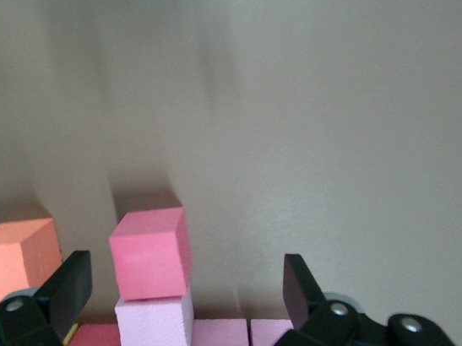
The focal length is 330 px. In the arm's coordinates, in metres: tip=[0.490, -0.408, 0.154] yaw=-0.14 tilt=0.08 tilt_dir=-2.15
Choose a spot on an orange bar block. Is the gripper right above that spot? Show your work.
Orange bar block: at (15, 255)
Spot straight below the gripper: (204, 183)
Offset right in the picture ≈ -0.162 m
Offset up in the picture ≈ -0.047 m
Picture right, in the arm's axes = (cos(yaw), sin(yaw)) = (cos(-0.14), sin(-0.14)) = (0.990, -0.140)
Picture up, in the arm's axes = (-sin(yaw), cos(yaw)) = (0.140, 0.990)
Move = offset right × picture right + offset up × picture up = -0.162 × (0.990, -0.140) + (-0.047) × (0.140, 0.990) = (-0.167, -0.024) m
Goal = tip + move = (0.490, -0.408) + (-0.167, -0.024) = (0.323, -0.432) m
Distance to move = √((-0.167)² + (-0.024)²) = 0.169 m
Lined up (within 0.02 m)? 0.169 ≥ 0.02, so no
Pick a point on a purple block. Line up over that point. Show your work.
Purple block: at (267, 331)
Spot straight below the gripper: (204, 183)
Offset right in the picture ≈ 0.063 m
Offset up in the picture ≈ -0.160 m
Picture right, in the arm's axes = (cos(yaw), sin(yaw)) = (cos(-0.14), sin(-0.14)) = (0.990, -0.140)
Picture up, in the arm's axes = (-sin(yaw), cos(yaw)) = (0.140, 0.990)
Move = offset right × picture right + offset up × picture up = 0.063 × (0.990, -0.140) + (-0.160) × (0.140, 0.990) = (0.040, -0.167) m
Goal = tip + move = (0.490, -0.408) + (0.040, -0.167) = (0.530, -0.575) m
Distance to move = √(0.040² + (-0.167)²) = 0.172 m
Already lined up (within 0.02 m)? 0.172 ≥ 0.02, so no
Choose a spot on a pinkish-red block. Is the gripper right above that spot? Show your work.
Pinkish-red block: at (150, 246)
Spot straight below the gripper: (204, 183)
Offset right in the picture ≈ -0.043 m
Offset up in the picture ≈ -0.038 m
Picture right, in the arm's axes = (cos(yaw), sin(yaw)) = (cos(-0.14), sin(-0.14)) = (0.990, -0.140)
Picture up, in the arm's axes = (-sin(yaw), cos(yaw)) = (0.140, 0.990)
Move = offset right × picture right + offset up × picture up = -0.043 × (0.990, -0.140) + (-0.038) × (0.140, 0.990) = (-0.048, -0.032) m
Goal = tip + move = (0.490, -0.408) + (-0.048, -0.032) = (0.442, -0.440) m
Distance to move = √((-0.048)² + (-0.032)²) = 0.058 m
Lined up (within 0.02 m)? 0.058 ≥ 0.02, so no
